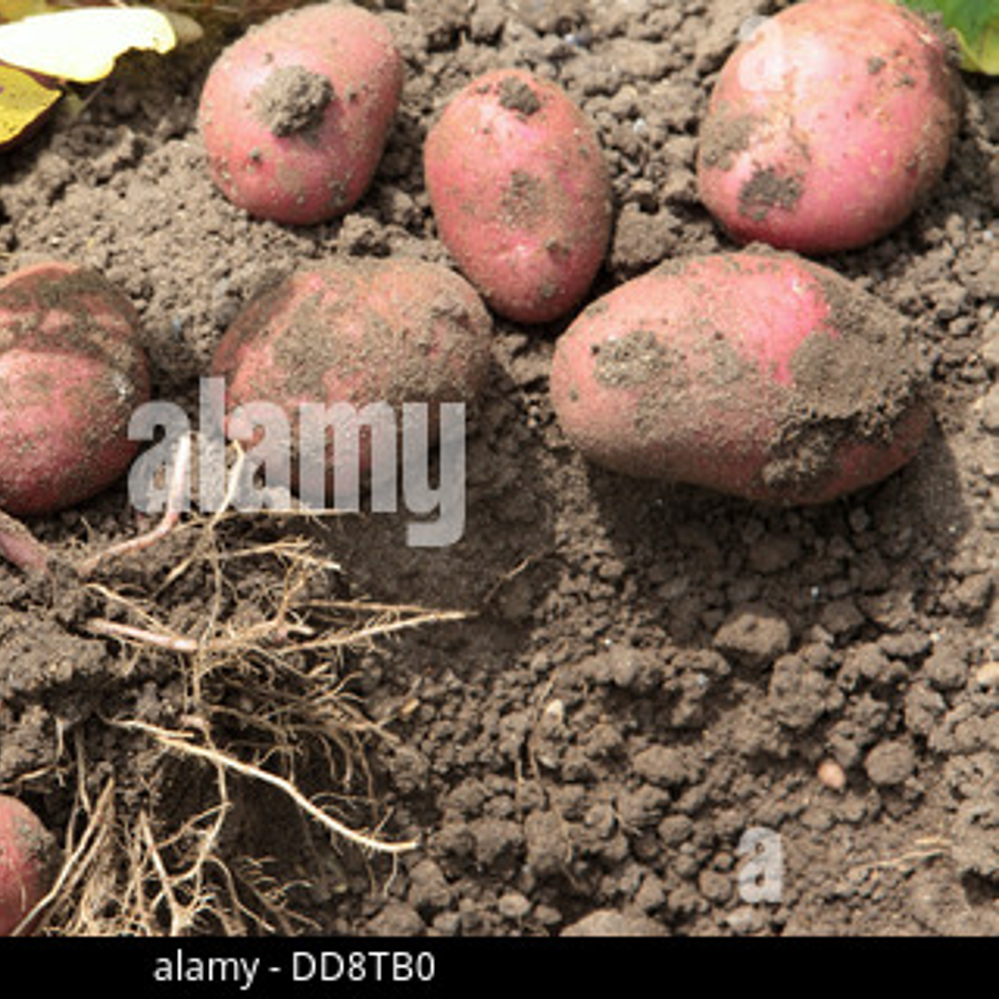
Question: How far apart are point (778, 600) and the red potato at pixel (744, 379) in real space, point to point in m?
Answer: About 0.079 m, straight-line.

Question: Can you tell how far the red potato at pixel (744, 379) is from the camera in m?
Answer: Its depth is about 0.563 m.

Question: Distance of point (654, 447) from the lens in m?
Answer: That's 0.571 m.

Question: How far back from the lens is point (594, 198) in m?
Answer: The depth is 0.598 m.

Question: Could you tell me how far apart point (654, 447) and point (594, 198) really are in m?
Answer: Just about 0.079 m.

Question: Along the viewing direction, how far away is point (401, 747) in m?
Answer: Roughly 0.605 m from the viewpoint.

